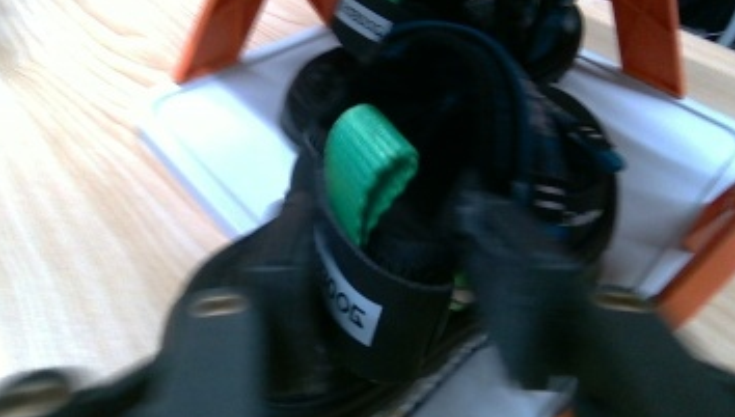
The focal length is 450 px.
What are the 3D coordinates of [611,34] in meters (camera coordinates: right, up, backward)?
(0.183, 0.131, -0.338)

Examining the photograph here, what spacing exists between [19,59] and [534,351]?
1.061ft

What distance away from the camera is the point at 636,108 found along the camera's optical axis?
10.51 inches

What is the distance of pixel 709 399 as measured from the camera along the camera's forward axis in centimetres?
5.2

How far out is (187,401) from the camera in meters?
0.050

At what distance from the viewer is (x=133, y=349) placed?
0.517 feet

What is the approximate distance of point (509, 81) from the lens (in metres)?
0.104

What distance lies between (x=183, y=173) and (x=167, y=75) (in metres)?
0.097

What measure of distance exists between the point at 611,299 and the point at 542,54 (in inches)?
8.19

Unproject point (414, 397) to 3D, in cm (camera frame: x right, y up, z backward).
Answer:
(1.5, -5.9, -14.4)

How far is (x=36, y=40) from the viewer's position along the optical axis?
0.906 ft

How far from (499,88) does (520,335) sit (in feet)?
0.185

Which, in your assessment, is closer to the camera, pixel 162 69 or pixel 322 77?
pixel 322 77

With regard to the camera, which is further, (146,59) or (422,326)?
(146,59)

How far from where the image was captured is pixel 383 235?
0.309 ft

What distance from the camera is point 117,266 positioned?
0.178 metres

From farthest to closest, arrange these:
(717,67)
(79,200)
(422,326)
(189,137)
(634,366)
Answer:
(717,67) > (189,137) > (79,200) > (422,326) > (634,366)

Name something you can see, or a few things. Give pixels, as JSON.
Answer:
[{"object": "black coiled strap", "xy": [434, 183]}]
